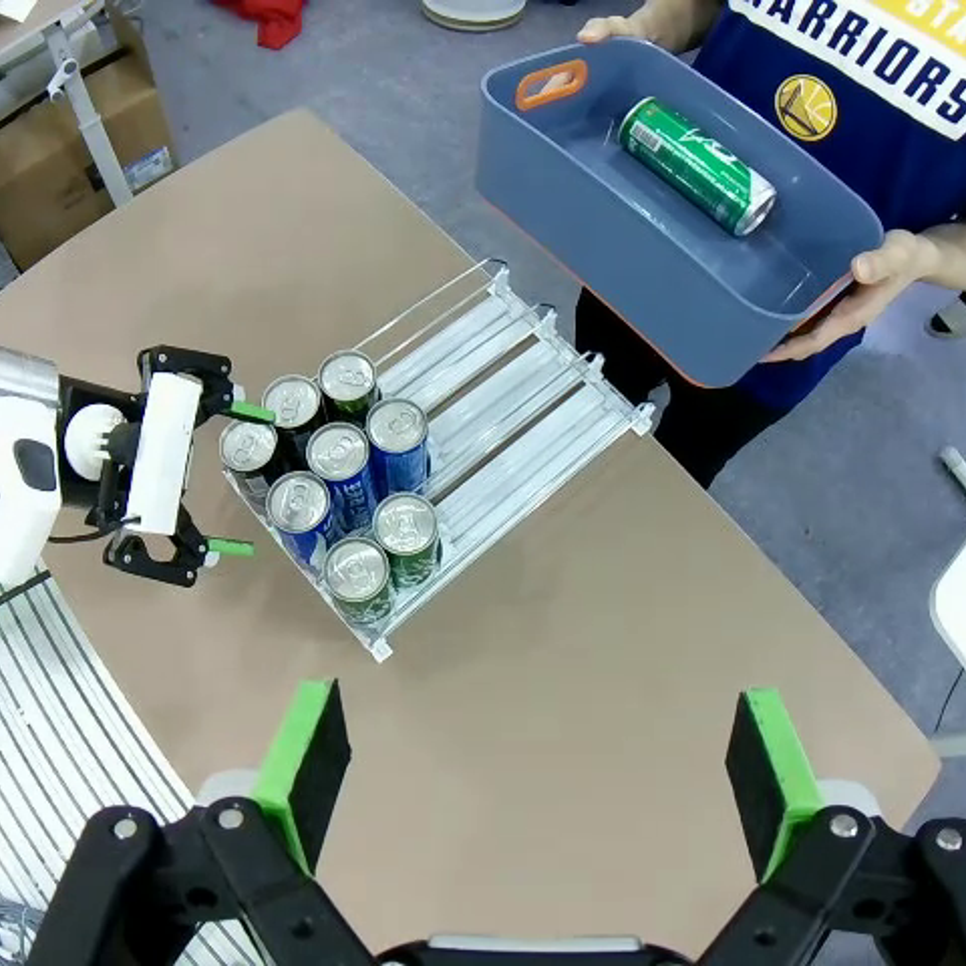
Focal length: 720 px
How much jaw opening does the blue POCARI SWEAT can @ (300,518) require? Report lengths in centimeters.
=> 4.7cm.
